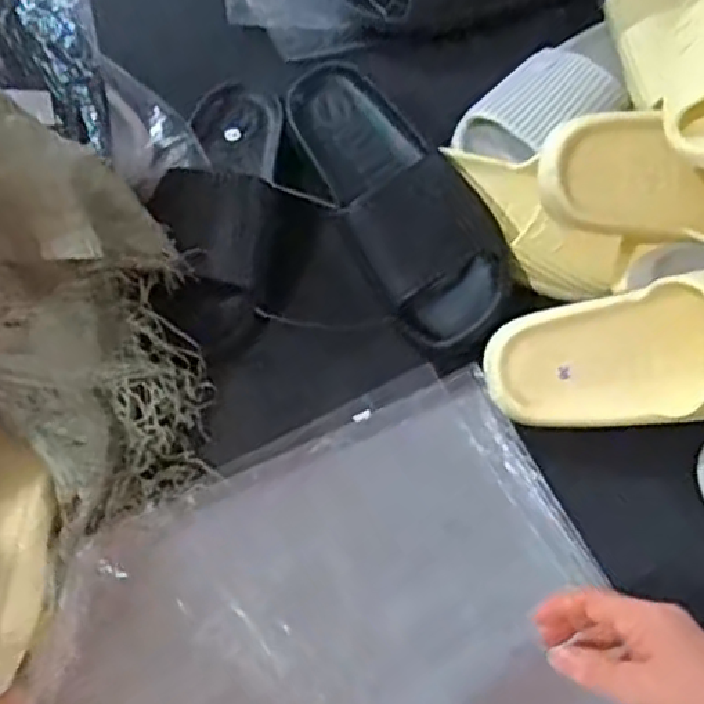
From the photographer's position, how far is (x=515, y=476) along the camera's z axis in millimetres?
597

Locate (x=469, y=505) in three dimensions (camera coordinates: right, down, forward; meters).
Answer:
(0.080, 0.105, 0.583)

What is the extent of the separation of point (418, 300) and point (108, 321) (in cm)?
23.0

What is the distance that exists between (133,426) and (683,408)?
373 millimetres

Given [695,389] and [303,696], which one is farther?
[695,389]

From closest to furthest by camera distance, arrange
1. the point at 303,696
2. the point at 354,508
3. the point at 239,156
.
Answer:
1. the point at 303,696
2. the point at 354,508
3. the point at 239,156

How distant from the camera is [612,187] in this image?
2.111 feet

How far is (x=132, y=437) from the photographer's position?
0.575 m

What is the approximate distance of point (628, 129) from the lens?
638mm

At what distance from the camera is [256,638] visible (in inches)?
21.01

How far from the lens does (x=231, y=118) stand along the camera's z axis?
76.7 cm

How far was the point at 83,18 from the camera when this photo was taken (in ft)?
2.168

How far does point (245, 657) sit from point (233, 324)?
24.8cm

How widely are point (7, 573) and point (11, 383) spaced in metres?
0.127

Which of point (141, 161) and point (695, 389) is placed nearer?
point (695, 389)

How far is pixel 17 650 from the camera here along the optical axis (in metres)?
0.455

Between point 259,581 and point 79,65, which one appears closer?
point 259,581

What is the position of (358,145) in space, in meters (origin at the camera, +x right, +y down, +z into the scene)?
(0.006, -0.171, 0.718)

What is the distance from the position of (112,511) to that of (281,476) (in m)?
0.115

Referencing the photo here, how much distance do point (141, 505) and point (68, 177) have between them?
21.8 centimetres

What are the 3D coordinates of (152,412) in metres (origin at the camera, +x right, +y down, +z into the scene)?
(-0.137, 0.042, 0.587)

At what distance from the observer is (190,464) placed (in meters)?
0.595

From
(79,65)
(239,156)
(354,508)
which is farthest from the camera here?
(239,156)
